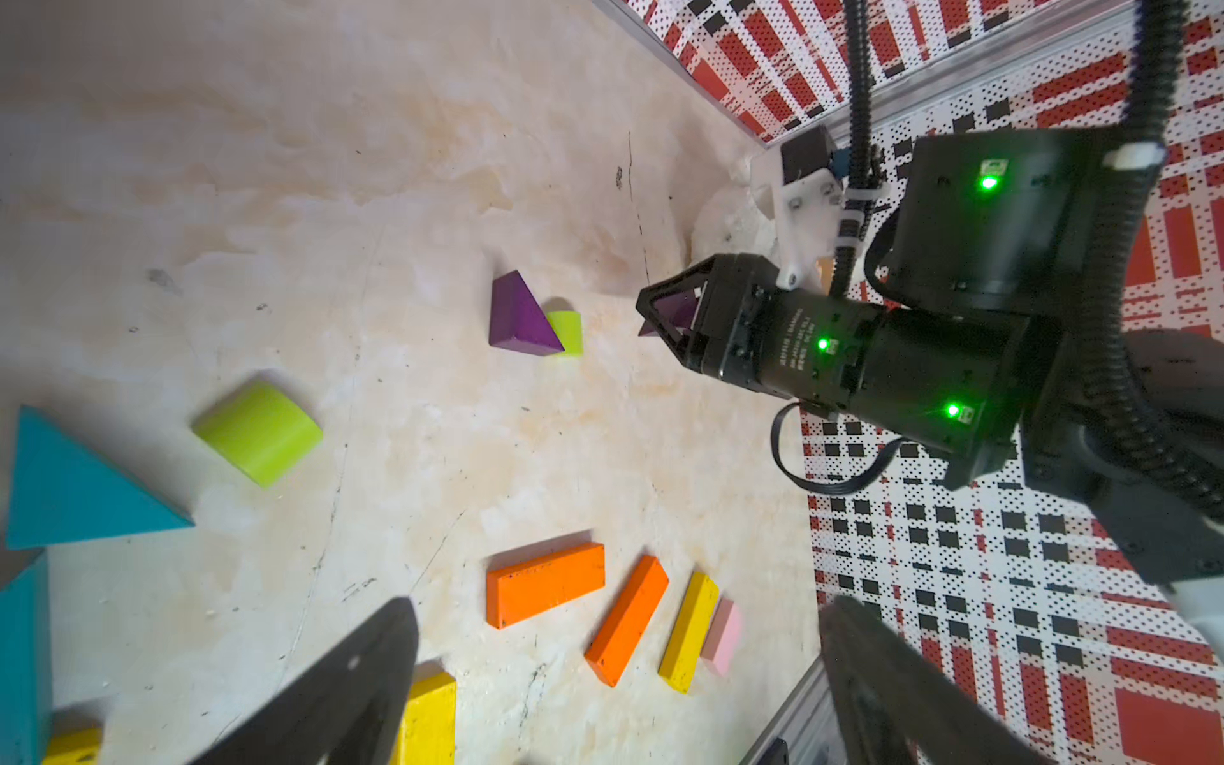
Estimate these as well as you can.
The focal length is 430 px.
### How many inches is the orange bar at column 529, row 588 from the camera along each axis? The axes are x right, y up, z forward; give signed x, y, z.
[-2.2, -4.9, 10.8]

